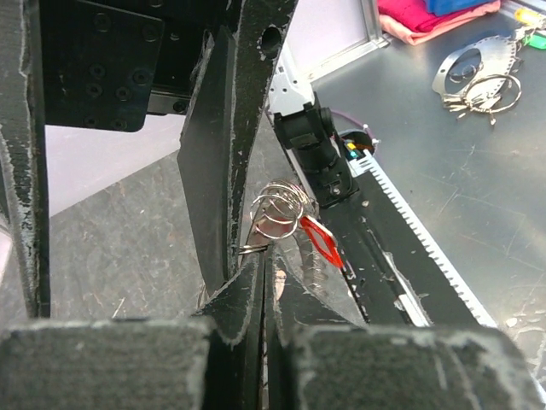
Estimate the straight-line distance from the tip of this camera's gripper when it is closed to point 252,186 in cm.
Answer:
55.9

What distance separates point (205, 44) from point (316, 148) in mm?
474

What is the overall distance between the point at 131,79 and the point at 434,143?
0.567m

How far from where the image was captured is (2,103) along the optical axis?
8.0cm

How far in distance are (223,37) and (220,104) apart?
0.021 meters

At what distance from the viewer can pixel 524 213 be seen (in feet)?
1.569

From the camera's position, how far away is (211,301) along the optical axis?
91 mm

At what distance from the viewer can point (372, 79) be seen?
2.500 feet

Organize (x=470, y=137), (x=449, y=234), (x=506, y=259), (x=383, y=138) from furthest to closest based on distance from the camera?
(x=383, y=138) > (x=470, y=137) > (x=449, y=234) > (x=506, y=259)

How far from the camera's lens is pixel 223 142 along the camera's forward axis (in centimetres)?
11.1

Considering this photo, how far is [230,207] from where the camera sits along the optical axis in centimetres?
11.2

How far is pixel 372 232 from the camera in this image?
0.544 m

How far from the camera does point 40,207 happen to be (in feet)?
0.278

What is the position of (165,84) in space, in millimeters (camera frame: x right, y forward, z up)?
(-44, 150, 49)

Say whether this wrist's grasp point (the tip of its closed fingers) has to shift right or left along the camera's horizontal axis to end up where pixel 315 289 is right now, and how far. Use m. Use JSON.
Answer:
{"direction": "right", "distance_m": 0.063}

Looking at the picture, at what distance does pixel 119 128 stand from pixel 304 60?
0.776m

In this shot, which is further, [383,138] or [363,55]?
[363,55]

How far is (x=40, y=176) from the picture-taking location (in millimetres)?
85

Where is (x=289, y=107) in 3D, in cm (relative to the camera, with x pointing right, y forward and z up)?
(2.4, 53.7, 14.2)

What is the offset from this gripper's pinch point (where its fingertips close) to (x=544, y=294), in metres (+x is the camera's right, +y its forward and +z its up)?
(0.310, 0.265, -0.082)

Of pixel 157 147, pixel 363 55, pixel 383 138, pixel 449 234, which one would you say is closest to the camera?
pixel 449 234

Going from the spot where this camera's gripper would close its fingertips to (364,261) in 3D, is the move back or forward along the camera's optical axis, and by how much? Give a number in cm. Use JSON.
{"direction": "forward", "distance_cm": 37.3}

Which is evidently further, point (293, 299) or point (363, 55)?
point (363, 55)

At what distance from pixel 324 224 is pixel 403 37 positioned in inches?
18.55

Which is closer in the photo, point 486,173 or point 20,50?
point 20,50

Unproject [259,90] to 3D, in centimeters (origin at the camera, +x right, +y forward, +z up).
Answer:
(-0.4, 11.6, 3.6)

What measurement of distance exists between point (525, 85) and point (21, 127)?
0.724 metres
